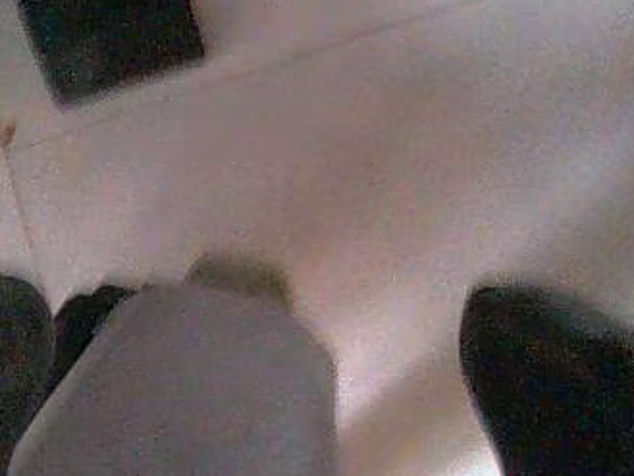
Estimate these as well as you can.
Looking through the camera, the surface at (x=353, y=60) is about 0.556 m away.
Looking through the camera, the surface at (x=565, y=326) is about 0.084 m away.
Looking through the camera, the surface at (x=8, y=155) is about 0.543 m away.
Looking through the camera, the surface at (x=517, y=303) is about 0.093 m away.
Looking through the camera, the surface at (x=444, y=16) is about 0.562 m away.
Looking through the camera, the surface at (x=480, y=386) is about 0.099 m away.
